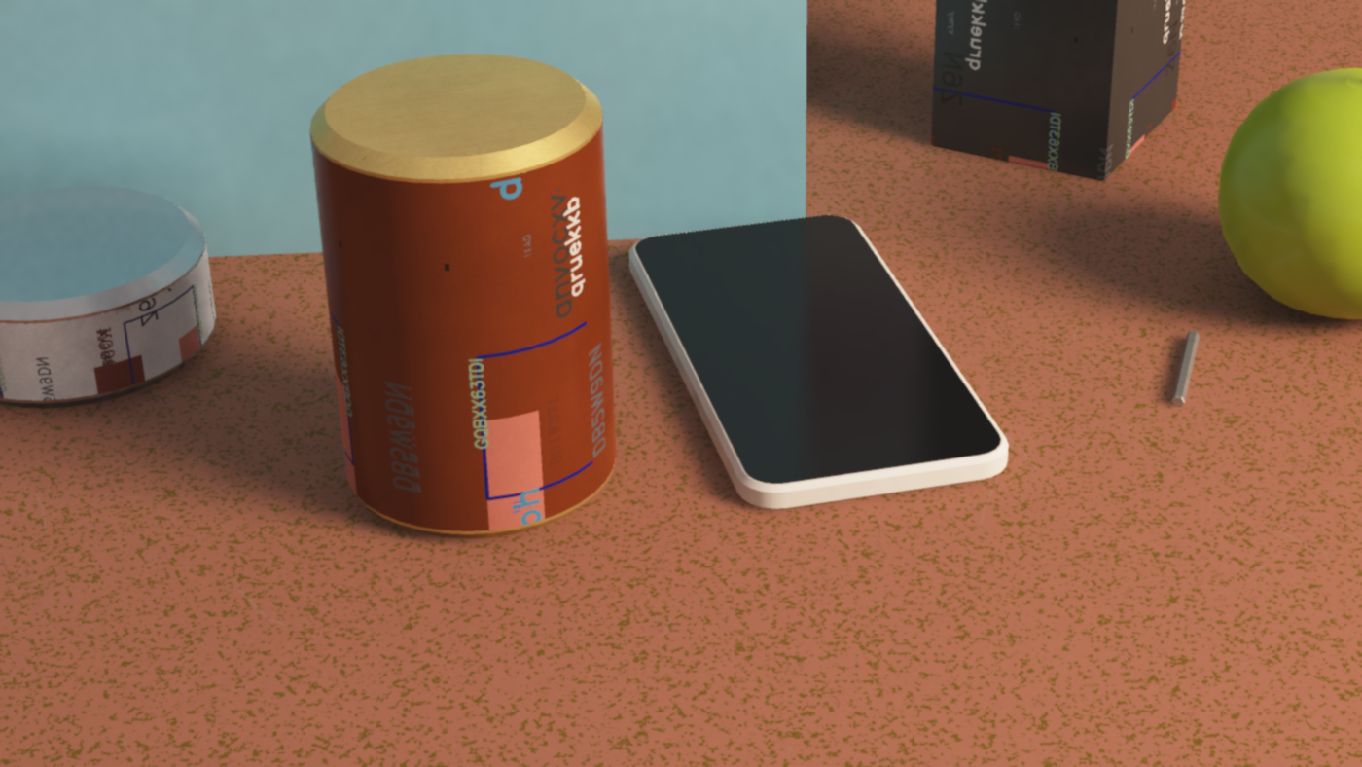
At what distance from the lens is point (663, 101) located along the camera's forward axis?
0.761 meters

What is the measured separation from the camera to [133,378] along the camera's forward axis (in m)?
0.697

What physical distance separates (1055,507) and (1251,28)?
36.1 centimetres

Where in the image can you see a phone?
(812, 364)

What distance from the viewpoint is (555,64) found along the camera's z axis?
29.66 inches

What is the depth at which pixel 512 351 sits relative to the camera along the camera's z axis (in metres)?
0.603

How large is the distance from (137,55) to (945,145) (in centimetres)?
27.9

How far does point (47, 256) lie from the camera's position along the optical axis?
27.73 inches

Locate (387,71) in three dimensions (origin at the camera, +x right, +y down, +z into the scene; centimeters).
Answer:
(-7.6, -8.1, 62.6)

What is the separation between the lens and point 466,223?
1.912 ft

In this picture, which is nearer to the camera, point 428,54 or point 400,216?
point 400,216

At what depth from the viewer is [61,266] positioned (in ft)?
2.292

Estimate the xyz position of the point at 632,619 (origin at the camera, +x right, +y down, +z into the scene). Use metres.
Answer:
(-0.012, 0.059, 0.600)

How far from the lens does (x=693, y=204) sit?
78.0 cm

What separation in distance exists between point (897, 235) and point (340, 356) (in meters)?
0.230

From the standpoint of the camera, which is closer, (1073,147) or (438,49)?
(438,49)

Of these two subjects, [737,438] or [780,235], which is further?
[780,235]

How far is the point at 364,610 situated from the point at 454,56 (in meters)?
0.148
